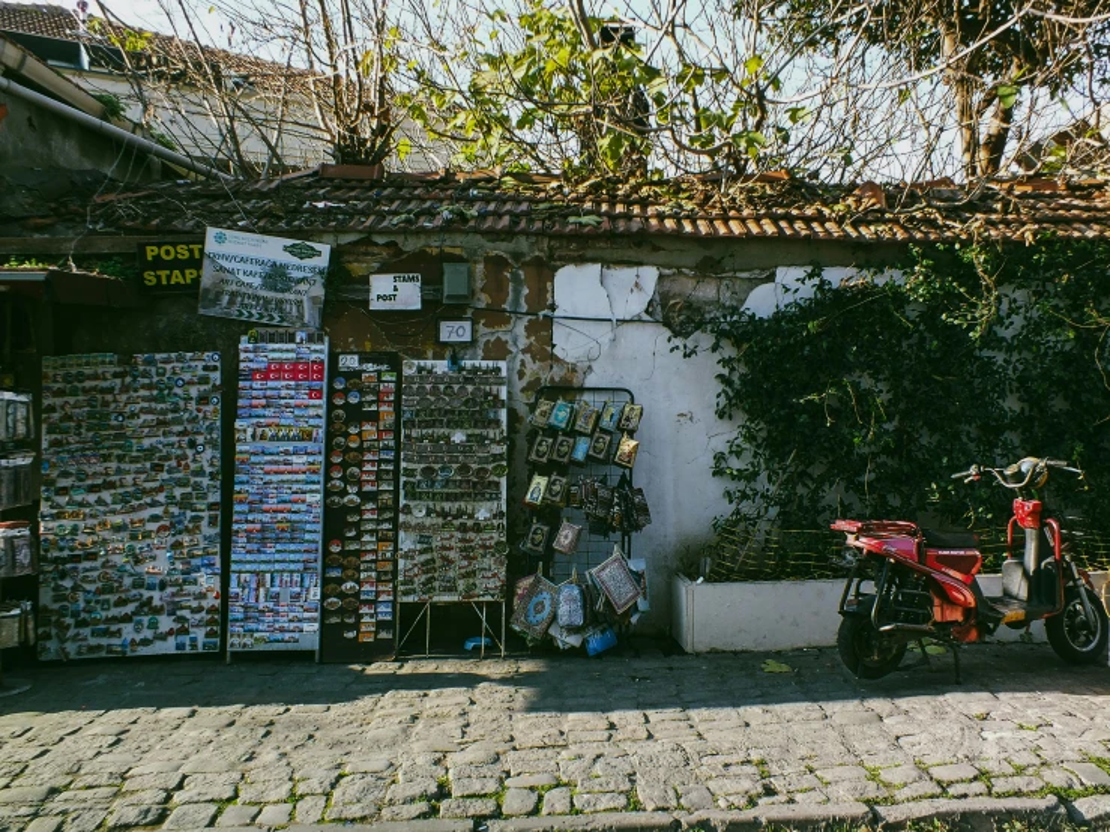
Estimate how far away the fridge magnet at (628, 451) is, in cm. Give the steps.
Opposite edges: (631, 436), (622, 467)
True size ≈ 26.3 cm
Size in the image = √((631 - 622)² + (467 - 436)²) = 32 px
Focal length ≈ 830 px
Depth = focal length × true size / size in the image = 830 × 26.3 / 32 = 682.2 cm
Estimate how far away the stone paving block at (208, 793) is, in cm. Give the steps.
Opposite edges: (173, 796), (235, 791)
True size ≈ 31.9 cm
Size in the image = √((235 - 173)² + (796 - 791)²) = 62 px
Depth = focal length × true size / size in the image = 830 × 31.9 / 62 = 427.0 cm
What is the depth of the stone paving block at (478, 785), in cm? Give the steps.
Opposite edges: (451, 787), (500, 785)
True size ≈ 25.2 cm
Size in the image = √((500 - 451)² + (787 - 785)²) = 49 px
Depth = focal length × true size / size in the image = 830 × 25.2 / 49 = 426.9 cm
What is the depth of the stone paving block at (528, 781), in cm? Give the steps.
Opposite edges: (505, 782), (557, 779)
True size ≈ 27.3 cm
Size in the image = √((557 - 505)² + (782 - 779)²) = 52 px
Depth = focal length × true size / size in the image = 830 × 27.3 / 52 = 435.8 cm
